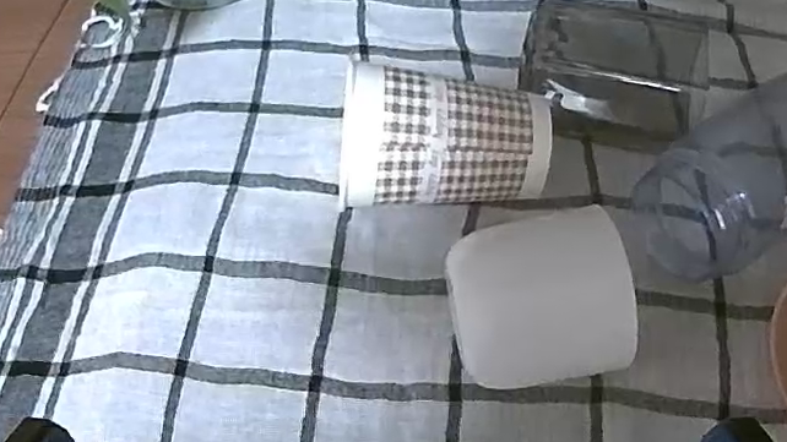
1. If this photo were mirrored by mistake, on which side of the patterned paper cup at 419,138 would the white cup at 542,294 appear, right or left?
Left
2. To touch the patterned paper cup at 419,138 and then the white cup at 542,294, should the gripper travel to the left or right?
Right
